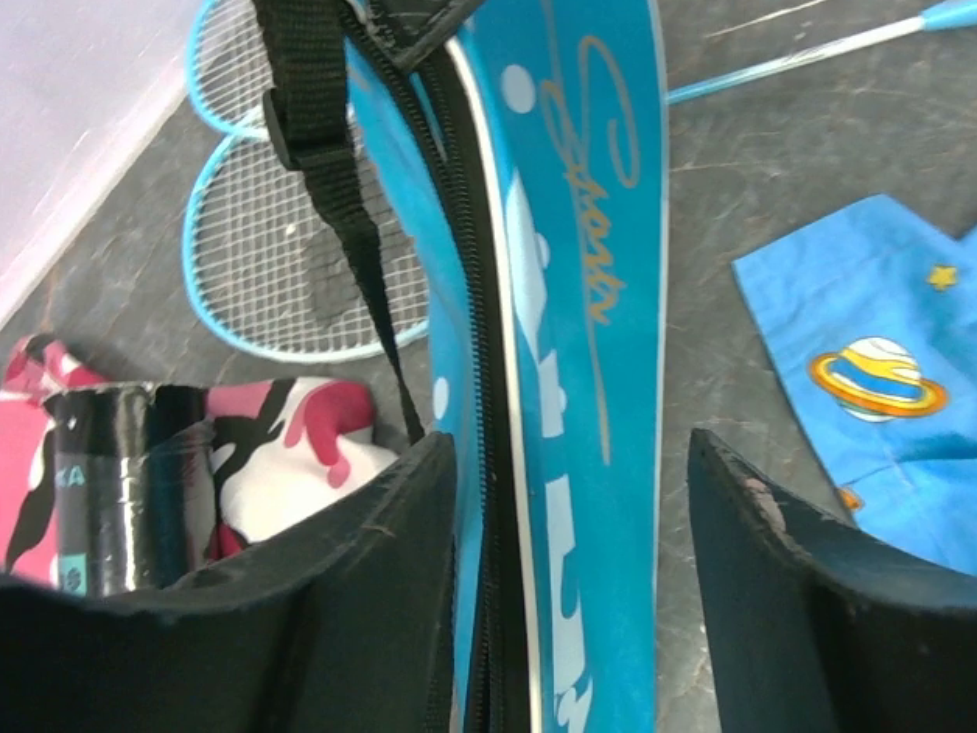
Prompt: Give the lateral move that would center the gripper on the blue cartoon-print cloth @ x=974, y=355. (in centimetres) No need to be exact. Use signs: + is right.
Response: 17

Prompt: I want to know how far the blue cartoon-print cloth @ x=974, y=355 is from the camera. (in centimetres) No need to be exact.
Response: 28

